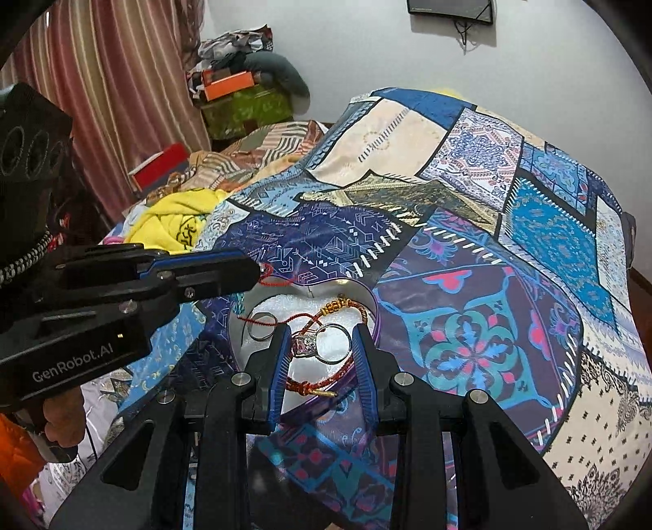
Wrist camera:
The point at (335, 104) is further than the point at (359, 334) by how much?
about 119.8 cm

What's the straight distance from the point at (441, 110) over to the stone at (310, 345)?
about 59.6 cm

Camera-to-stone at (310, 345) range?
about 15.1 cm

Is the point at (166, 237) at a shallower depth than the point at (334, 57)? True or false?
true

